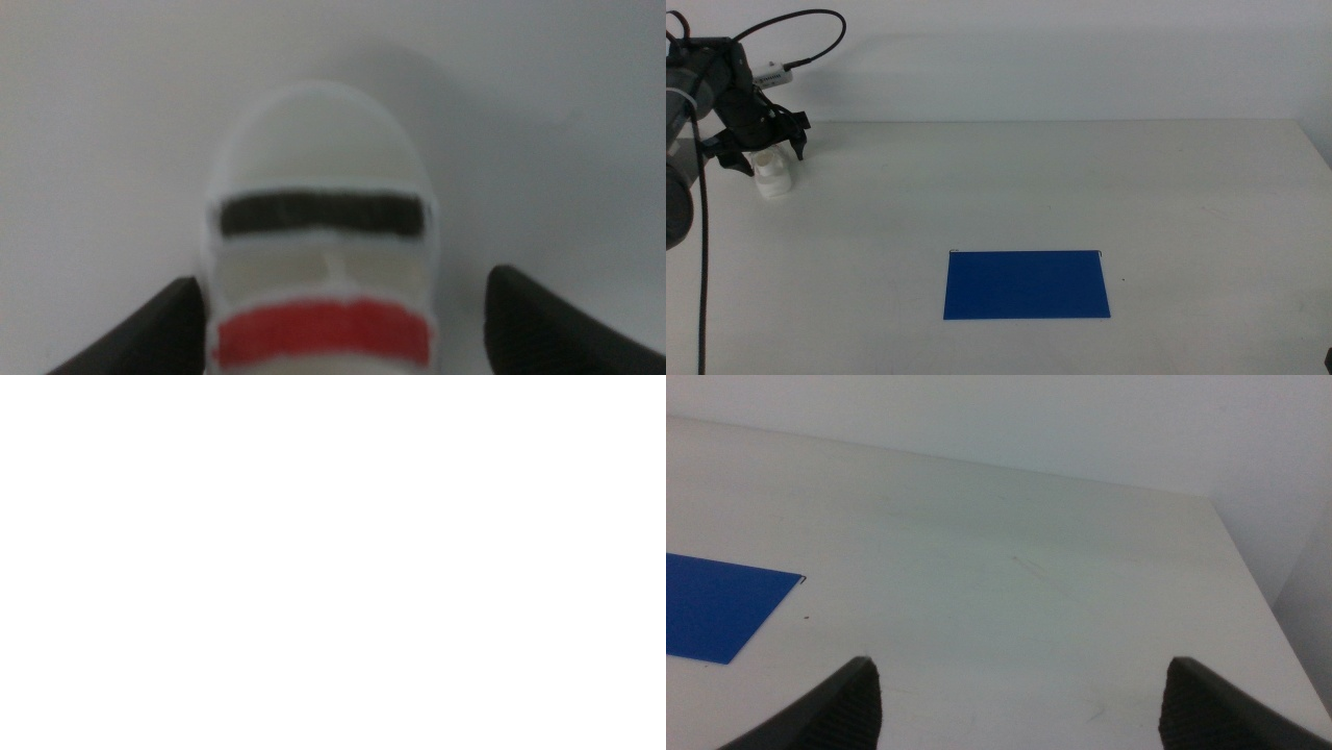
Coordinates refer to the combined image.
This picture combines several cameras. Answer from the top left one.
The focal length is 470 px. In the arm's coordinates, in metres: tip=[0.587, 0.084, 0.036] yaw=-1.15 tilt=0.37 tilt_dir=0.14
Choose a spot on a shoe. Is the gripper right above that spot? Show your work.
Shoe: at (320, 264)
Going straight down, the gripper lands at: (348, 310)
Gap right in the picture ≈ -0.007 m
Gap up in the picture ≈ 0.015 m
Picture right, in the arm's axes = (cos(yaw), sin(yaw)) = (cos(-1.15), sin(-1.15)) = (0.408, -0.913)
Picture up, in the arm's axes = (-sin(yaw), cos(yaw)) = (0.913, 0.408)
Move = gap right × picture right + gap up × picture up = -0.007 × (0.408, -0.913) + 0.015 × (0.913, 0.408) = (0.011, 0.013) m
New position = tip + move = (0.587, 0.084) + (0.011, 0.013) = (0.598, 0.097) m
Length of the move = √(0.011² + 0.013²) = 0.017 m
Lined up (within 0.02 m)? 0.017 < 0.02, so yes
